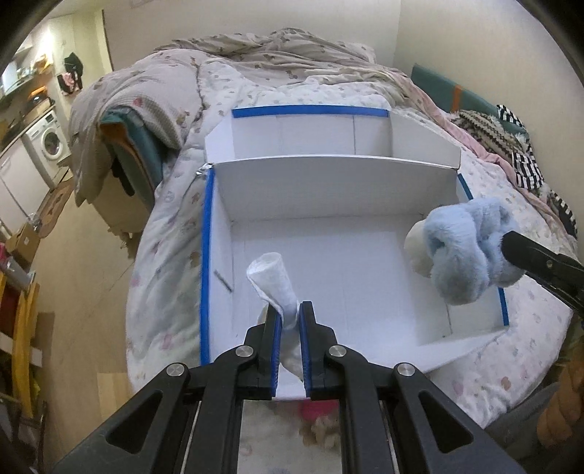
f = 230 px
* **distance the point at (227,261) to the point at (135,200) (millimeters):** 680
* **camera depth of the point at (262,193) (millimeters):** 280
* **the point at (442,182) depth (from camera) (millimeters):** 271
